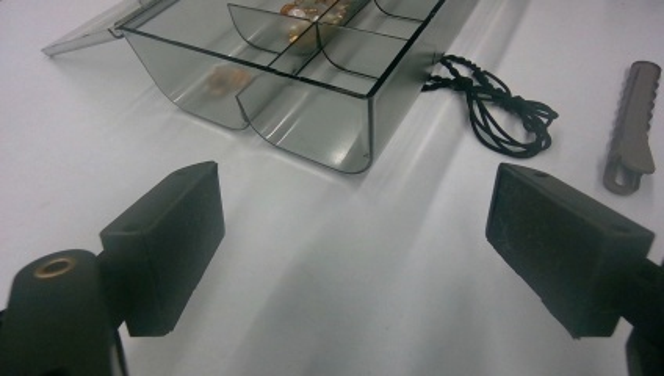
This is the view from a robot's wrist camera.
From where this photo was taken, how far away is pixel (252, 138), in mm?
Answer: 160 mm.
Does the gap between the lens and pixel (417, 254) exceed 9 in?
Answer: Nope
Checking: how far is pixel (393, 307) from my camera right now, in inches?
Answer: Depth: 4 in.
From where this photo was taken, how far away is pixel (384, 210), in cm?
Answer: Looks like 13 cm.
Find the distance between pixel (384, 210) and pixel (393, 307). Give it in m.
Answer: The distance is about 0.04 m.
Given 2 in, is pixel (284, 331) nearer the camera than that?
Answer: Nope
